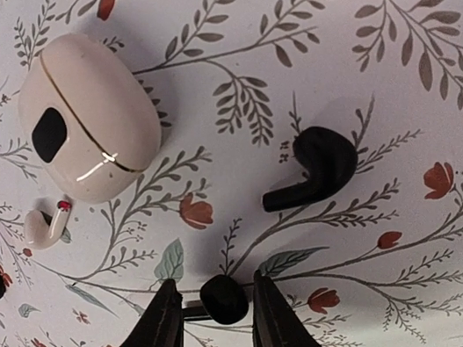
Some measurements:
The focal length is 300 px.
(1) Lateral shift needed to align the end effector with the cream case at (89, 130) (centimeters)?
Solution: left: 3.5cm
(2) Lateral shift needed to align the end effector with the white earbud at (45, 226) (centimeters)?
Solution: left: 7.6cm
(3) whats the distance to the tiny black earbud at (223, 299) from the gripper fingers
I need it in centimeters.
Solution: 0.5cm
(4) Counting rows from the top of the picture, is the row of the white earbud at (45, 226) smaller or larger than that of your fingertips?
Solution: smaller
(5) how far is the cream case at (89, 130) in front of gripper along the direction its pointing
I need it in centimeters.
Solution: 0.9cm
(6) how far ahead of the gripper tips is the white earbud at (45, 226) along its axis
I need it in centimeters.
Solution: 2.6cm
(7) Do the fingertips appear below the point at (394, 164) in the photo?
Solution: yes
